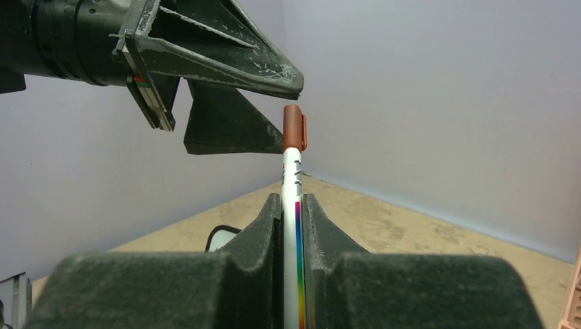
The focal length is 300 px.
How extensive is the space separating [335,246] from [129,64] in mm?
140

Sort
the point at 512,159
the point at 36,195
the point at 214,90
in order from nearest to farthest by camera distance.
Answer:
the point at 214,90 < the point at 512,159 < the point at 36,195

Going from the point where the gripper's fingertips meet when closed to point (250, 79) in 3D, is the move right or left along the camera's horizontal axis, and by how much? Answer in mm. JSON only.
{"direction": "left", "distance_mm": 21}

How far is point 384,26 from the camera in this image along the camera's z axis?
641 millimetres

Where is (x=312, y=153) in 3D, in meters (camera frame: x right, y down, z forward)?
(0.050, -0.050, 0.949)

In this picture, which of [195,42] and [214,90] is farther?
[214,90]

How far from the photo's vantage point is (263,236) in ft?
0.297

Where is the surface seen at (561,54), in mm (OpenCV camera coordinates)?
(398, -172, 441)

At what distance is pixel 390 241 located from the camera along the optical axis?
0.594 m

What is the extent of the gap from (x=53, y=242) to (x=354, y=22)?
2.676ft

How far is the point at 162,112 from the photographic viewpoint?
190 mm

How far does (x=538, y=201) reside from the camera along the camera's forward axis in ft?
1.702

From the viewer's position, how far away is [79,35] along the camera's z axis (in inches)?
6.78

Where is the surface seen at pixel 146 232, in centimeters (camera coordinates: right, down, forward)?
(-36.9, 15.5, 73.2)

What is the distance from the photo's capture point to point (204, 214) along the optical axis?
2.560ft

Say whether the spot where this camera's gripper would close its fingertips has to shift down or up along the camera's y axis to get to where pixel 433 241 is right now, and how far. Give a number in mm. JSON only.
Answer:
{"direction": "down", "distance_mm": 126}

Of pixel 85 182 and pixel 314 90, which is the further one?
pixel 314 90

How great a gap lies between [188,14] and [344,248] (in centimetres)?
14.8

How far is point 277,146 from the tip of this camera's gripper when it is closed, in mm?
81

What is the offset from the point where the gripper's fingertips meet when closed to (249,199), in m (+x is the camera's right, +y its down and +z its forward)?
(-0.130, 0.070, 0.684)

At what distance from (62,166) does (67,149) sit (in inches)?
1.38

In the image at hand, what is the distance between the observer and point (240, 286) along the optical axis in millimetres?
37

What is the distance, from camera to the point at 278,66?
0.157 meters

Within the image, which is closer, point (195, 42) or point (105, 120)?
point (195, 42)

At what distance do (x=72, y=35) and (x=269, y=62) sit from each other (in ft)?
0.391

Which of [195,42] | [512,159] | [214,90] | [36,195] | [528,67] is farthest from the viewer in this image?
[36,195]

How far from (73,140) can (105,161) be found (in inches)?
2.77
